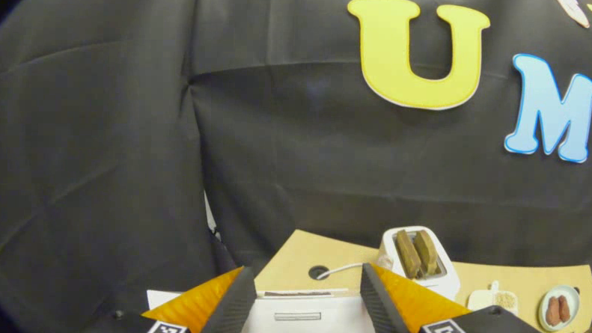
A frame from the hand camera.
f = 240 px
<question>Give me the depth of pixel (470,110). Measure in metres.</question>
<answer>Approximately 0.405 m.</answer>
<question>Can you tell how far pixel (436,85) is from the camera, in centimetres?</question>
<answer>I'd say 41.6 cm.</answer>
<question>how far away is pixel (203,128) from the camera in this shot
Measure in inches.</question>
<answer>27.3 in.</answer>
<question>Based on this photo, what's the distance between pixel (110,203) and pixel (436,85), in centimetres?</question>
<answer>Roughly 85.8 cm.</answer>
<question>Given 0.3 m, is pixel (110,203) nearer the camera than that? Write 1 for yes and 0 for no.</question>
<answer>0</answer>
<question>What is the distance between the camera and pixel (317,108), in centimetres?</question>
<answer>Roughly 54.7 cm.</answer>
